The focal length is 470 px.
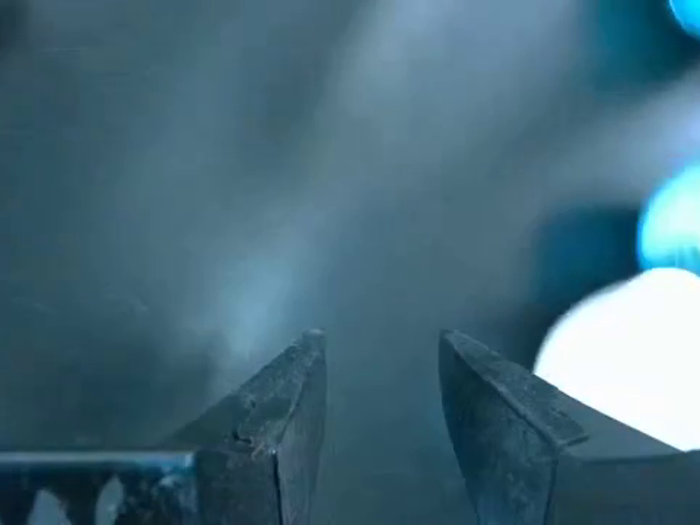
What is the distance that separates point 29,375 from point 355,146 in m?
0.20

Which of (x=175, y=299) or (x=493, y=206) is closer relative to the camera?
(x=175, y=299)

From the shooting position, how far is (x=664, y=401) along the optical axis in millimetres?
282

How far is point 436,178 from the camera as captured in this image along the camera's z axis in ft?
0.99

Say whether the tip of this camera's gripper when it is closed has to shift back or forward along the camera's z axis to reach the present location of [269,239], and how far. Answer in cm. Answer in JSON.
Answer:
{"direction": "forward", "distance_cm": 14.0}

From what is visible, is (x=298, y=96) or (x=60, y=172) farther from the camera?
(x=298, y=96)

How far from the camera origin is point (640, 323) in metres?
0.27

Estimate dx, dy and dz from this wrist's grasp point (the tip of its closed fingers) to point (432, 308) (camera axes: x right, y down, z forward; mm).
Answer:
(41, 7, 175)

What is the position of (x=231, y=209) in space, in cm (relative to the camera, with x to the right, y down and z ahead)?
(-6.2, -2.8, 24.4)

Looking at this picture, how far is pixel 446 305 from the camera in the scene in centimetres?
29.0

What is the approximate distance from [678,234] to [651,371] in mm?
95

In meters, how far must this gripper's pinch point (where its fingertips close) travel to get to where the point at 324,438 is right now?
0.15

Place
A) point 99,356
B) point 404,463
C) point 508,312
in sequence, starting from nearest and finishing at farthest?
point 99,356 < point 404,463 < point 508,312

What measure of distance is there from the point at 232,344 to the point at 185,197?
0.08 meters

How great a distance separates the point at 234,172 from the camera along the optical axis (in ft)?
0.81

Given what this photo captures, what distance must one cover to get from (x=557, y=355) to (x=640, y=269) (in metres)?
0.13

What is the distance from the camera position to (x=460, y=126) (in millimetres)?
315

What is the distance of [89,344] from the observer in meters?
0.21

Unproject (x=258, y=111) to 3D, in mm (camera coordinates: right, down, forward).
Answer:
(-50, -82, 257)

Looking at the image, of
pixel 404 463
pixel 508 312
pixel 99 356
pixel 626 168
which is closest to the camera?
pixel 99 356

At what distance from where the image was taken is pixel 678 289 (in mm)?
272

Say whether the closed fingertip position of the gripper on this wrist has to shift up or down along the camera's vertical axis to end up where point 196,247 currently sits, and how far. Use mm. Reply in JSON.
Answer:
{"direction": "up", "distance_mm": 28}

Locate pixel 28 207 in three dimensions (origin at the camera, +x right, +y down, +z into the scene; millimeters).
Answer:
(-143, -24, 206)

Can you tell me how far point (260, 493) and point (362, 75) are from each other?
0.905ft

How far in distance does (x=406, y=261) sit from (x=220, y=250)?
0.355ft

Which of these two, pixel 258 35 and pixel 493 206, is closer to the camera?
pixel 258 35

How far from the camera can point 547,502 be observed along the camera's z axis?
6.1 cm
